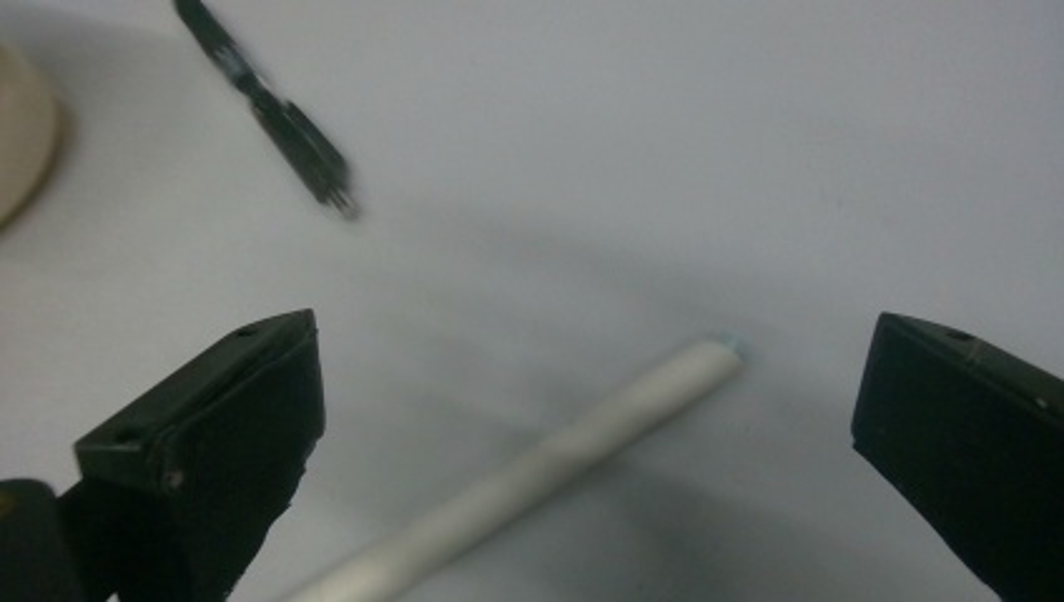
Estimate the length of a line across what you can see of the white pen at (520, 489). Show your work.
Physical span ≈ 1.2 cm
Edges: (505, 464), (532, 507)
Apparent span = √((532 - 505)² + (507 - 464)²) = 51 px
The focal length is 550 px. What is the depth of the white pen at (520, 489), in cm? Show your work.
Distance from the camera = focal length · physical span / apparent span = 550 · 1.2 / 51 = 12.9 cm
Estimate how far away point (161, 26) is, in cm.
22.6
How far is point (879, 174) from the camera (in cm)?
17.7
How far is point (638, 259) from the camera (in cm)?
16.9
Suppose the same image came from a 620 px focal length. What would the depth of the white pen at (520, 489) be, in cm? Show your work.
Distance from the camera = focal length · physical span / apparent span = 620 · 1.2 / 51 = 14.6 cm
